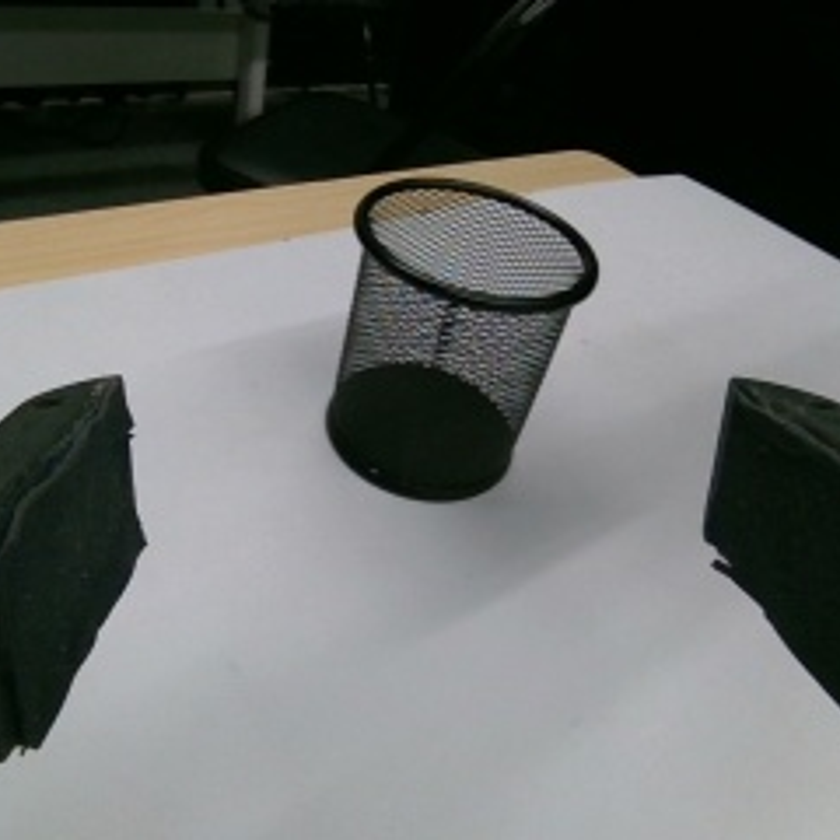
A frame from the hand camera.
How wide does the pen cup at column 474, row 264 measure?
Approx. 7.5 cm
